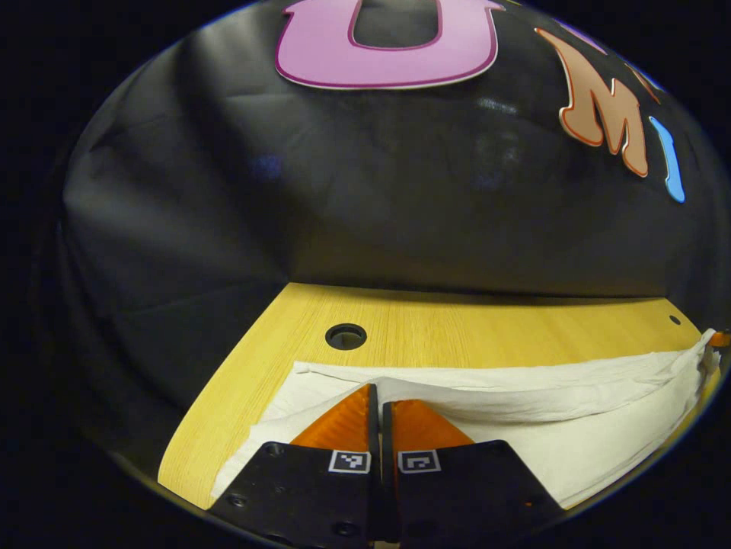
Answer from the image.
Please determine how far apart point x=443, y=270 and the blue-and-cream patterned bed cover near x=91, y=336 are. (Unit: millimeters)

No blue-and-cream patterned bed cover in this image.

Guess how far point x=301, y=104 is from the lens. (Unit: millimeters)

233

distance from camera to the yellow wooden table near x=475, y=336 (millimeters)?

359

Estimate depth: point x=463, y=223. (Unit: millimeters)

337

